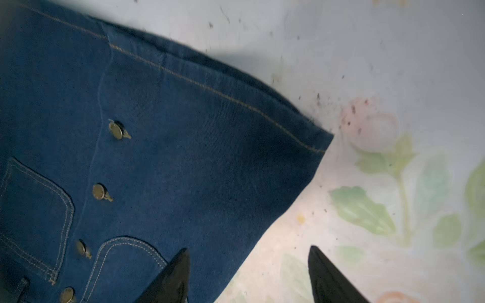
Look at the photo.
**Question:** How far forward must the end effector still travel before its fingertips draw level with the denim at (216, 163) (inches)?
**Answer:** around 3.0in

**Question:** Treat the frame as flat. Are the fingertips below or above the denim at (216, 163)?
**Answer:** below

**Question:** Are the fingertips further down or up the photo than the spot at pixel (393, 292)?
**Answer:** up

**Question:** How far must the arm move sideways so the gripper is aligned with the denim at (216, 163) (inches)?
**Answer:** left: 1.0in

